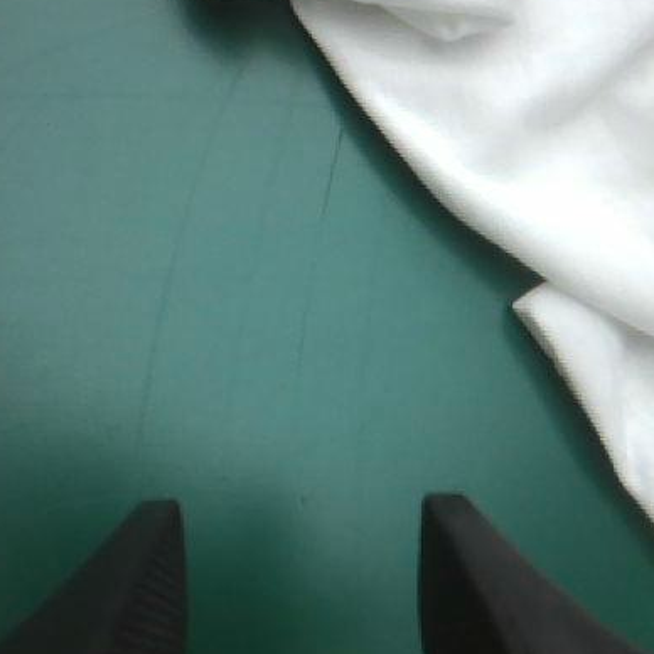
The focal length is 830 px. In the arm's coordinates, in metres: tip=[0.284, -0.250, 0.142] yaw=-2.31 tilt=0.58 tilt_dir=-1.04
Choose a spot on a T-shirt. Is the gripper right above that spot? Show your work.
T-shirt: at (641, 192)
Going straight down, the gripper lands at: (249, 538)
Error right in the image ≈ 0.101 m
Error up in the image ≈ 0.081 m
Image right, in the arm's axes = (cos(yaw), sin(yaw)) = (cos(-2.31), sin(-2.31)) = (-0.674, -0.739)
Image up, in the arm's axes = (-sin(yaw), cos(yaw)) = (0.739, -0.674)
Move = error right * image right + error up * image up = 0.101 * (-0.674, -0.739) + 0.081 * (0.739, -0.674) = (-0.008, -0.129) m
New position = tip + move = (0.284, -0.250) + (-0.008, -0.129) = (0.276, -0.379) m
Length of the move = sqrt((-0.008)^2 + (-0.129)^2) = 0.129 m
Lined up (within 0.02 m)? 0.129 >= 0.02, so no
